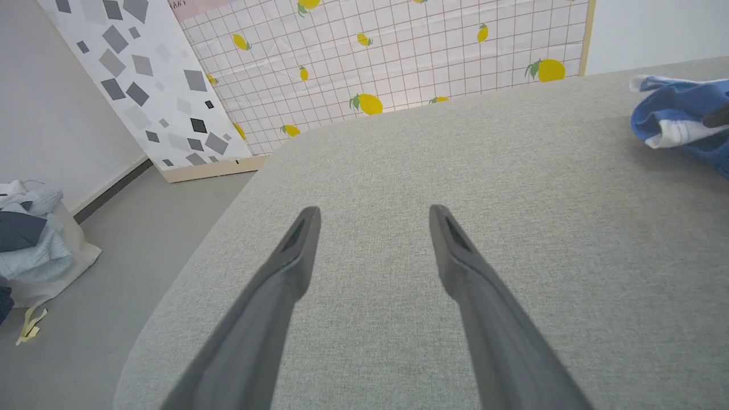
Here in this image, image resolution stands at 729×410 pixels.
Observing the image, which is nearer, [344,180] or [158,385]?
[158,385]

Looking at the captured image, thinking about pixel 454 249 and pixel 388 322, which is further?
pixel 388 322

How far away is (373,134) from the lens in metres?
0.427

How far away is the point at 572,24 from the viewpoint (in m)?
0.768

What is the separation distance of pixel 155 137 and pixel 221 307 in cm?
132.1

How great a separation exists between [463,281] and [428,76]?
3.122ft

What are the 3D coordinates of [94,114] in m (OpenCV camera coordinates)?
(-1.425, -0.422, 1.417)

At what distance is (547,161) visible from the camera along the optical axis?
0.270 meters

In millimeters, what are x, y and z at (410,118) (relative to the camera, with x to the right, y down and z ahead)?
(76, -122, 446)

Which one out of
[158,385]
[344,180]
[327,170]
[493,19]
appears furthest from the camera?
[493,19]

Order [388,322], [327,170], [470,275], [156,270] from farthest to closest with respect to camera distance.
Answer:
1. [156,270]
2. [327,170]
3. [388,322]
4. [470,275]

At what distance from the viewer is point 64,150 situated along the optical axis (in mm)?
1286

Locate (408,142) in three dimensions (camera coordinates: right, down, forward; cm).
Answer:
(6.0, -6.9, 37.2)

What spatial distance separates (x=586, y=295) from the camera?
0.177m

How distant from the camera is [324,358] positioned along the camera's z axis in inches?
7.79

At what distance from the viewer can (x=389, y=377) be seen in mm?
179

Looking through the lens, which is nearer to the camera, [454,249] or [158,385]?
[454,249]

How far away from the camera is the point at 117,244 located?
111.4cm

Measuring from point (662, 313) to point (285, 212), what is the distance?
33.2cm

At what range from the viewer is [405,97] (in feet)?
3.184

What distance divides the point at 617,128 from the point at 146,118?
1519 millimetres

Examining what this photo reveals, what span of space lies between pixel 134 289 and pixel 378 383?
1037mm

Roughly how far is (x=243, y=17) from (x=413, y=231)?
97.0 centimetres
